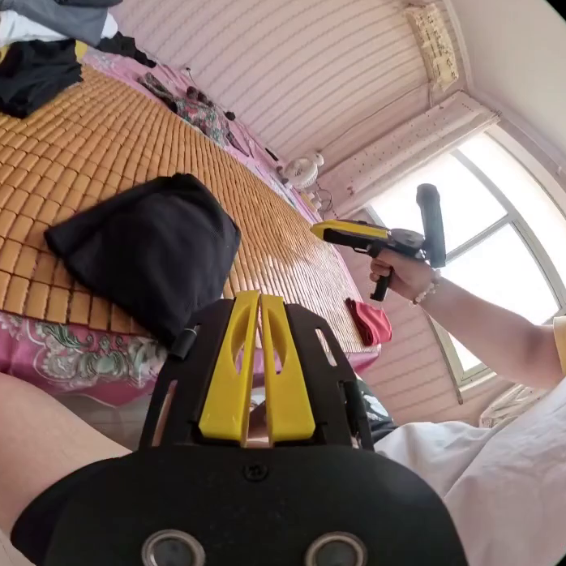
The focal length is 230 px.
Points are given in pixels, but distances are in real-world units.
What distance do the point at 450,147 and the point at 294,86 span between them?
6.039 ft

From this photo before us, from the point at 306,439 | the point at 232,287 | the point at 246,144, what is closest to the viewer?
the point at 306,439

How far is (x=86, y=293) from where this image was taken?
0.207 m

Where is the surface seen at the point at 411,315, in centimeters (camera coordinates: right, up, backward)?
(115.2, -28.3, -185.3)

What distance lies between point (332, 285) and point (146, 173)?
3.020 ft

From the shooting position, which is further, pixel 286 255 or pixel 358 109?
pixel 358 109

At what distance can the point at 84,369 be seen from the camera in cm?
19.4

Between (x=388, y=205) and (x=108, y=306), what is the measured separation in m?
2.790

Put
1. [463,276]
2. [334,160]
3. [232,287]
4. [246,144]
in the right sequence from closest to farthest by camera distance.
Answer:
[232,287]
[246,144]
[463,276]
[334,160]

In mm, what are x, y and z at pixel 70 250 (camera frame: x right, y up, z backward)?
(-260, 44, -203)

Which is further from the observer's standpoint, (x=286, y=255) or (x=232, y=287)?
(x=286, y=255)

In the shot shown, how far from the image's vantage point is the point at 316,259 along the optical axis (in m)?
1.136

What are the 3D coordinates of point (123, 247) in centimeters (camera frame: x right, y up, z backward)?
(-19.3, 4.5, -23.4)

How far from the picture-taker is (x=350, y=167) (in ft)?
8.171

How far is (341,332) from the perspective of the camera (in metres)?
0.870

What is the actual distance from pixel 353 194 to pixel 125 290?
2.569m

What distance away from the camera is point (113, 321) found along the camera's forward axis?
0.729 ft

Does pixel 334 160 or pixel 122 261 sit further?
pixel 334 160

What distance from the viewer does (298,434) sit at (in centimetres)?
5.9

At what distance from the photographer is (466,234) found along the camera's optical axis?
189.9 cm

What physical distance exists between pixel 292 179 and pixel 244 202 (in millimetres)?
879

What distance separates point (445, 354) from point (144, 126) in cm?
234.9

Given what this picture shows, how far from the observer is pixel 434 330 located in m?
1.722
